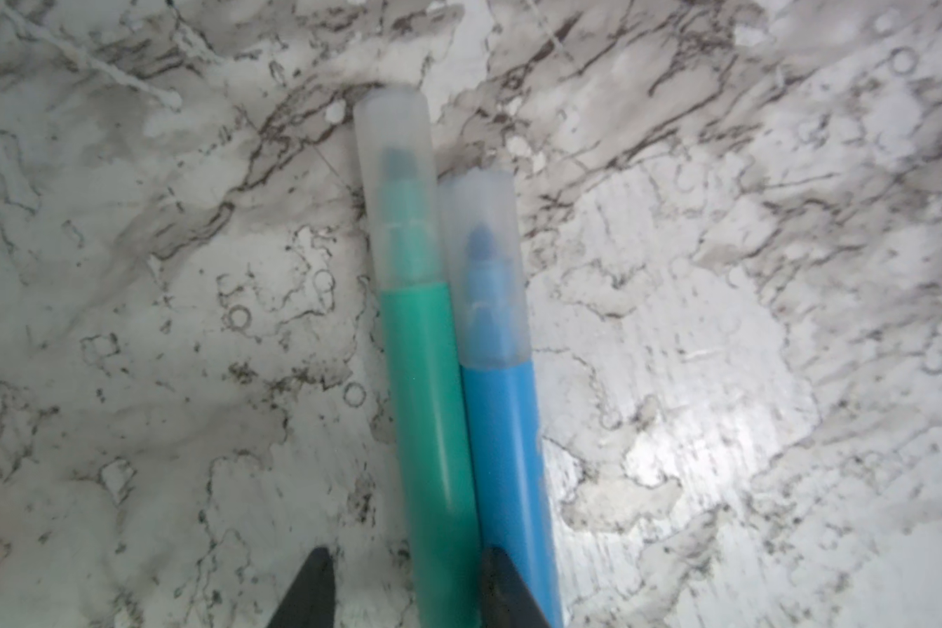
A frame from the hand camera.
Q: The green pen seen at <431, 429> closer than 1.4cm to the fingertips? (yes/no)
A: No.
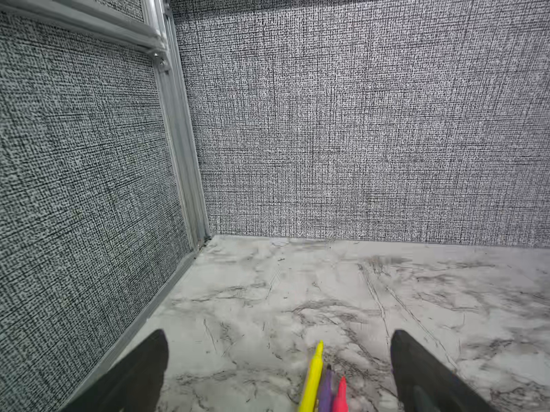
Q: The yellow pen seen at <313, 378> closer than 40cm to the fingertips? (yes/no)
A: Yes.
